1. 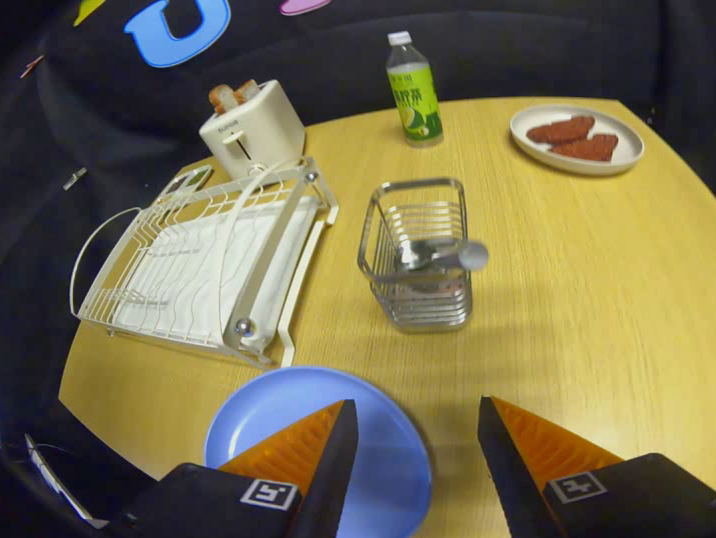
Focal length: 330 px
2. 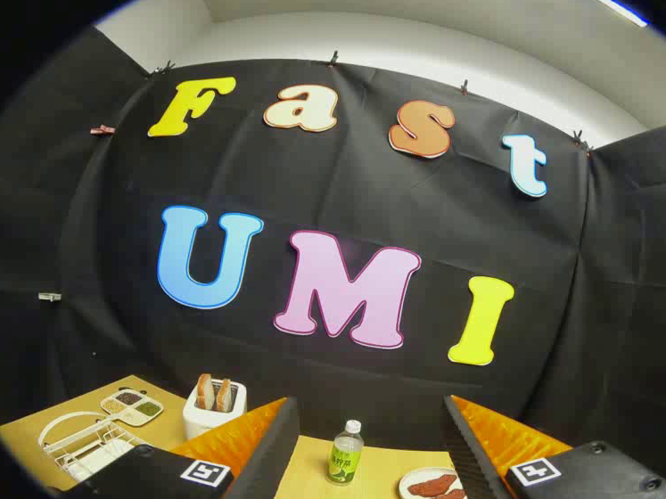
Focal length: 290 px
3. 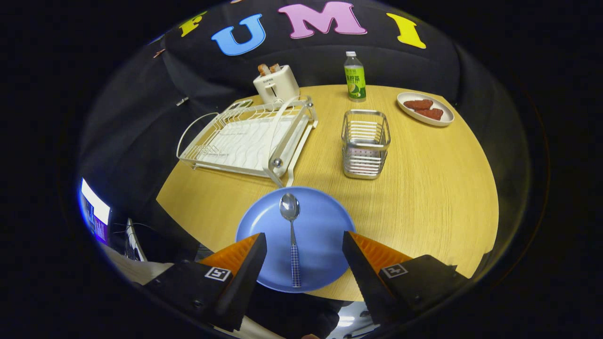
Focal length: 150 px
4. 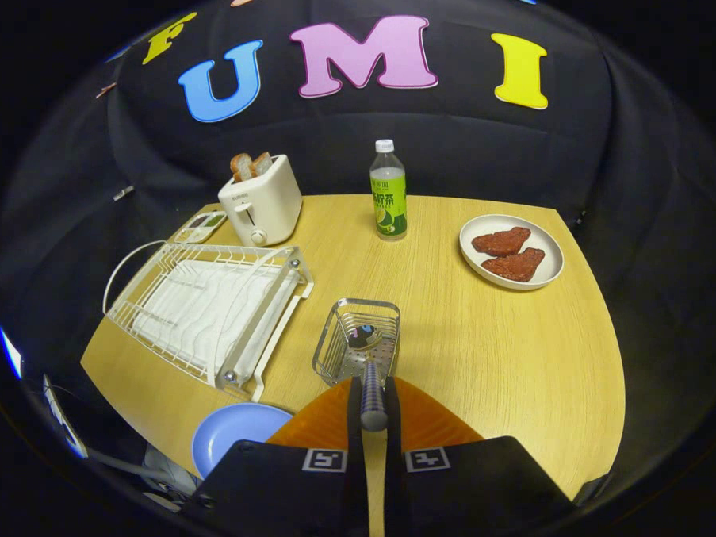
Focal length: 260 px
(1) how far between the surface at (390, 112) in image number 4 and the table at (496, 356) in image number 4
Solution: around 64.6 centimeters
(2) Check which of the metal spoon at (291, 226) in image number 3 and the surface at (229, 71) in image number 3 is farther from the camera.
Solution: the surface at (229, 71) in image number 3
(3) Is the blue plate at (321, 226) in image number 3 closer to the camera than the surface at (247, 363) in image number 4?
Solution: yes
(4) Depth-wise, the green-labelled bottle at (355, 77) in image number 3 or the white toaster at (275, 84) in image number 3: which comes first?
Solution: the green-labelled bottle
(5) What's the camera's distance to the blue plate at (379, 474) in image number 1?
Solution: around 19.8 centimeters
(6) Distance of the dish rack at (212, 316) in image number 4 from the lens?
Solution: around 39.9 centimeters
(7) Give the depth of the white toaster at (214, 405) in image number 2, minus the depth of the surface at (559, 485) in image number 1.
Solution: 43.7 centimeters
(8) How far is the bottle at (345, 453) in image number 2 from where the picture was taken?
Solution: around 41.9 centimeters
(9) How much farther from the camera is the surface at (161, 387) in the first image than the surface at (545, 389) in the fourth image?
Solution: 11.2 centimeters
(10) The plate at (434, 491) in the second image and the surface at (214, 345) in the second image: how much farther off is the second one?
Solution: around 36.1 centimeters
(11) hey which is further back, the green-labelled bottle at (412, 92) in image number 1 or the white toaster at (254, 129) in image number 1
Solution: the white toaster
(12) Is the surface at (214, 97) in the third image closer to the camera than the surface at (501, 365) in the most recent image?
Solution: no
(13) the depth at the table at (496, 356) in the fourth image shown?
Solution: around 28.1 centimeters
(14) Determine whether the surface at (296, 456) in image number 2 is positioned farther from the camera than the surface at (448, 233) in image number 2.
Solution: no
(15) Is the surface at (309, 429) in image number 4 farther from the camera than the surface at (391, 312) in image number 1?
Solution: no
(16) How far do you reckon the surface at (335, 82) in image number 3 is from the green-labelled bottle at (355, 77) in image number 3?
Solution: around 31.1 centimeters
